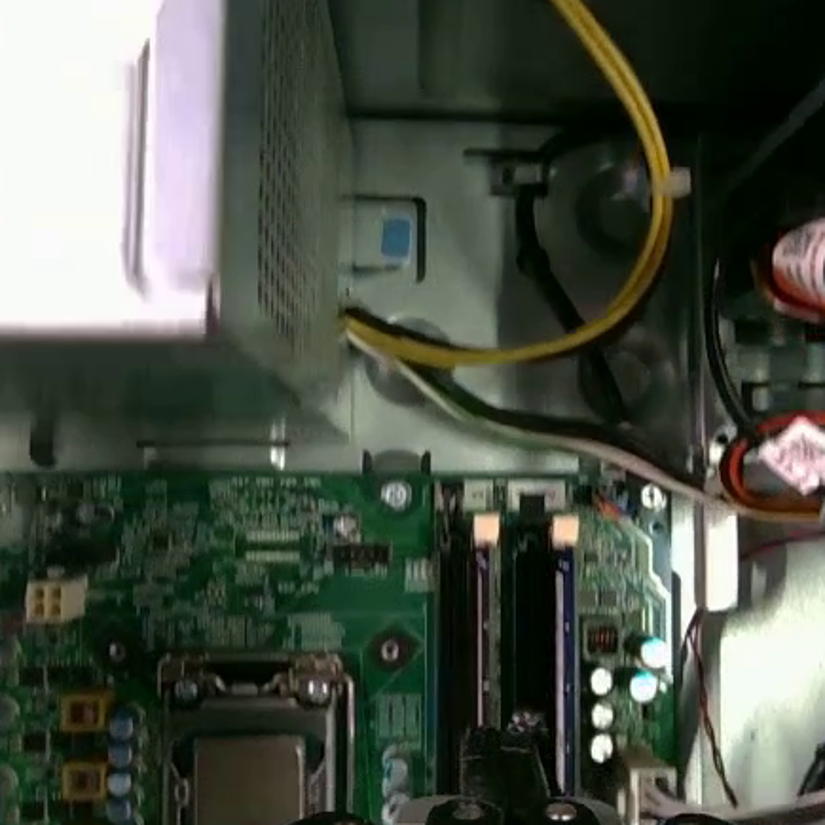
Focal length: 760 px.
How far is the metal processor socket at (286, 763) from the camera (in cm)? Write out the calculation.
Physical size ≈ 5.1 cm
Edge pixels: (162, 767), (354, 761)
Apparent size = √((354 - 162)² + (767 - 761)²) = 192 px
Depth = focal length × physical size / apparent size = 760 × 5.1 / 192 = 20.2 cm
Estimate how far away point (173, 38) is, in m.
0.072
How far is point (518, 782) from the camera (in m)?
0.124
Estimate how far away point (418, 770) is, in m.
0.209
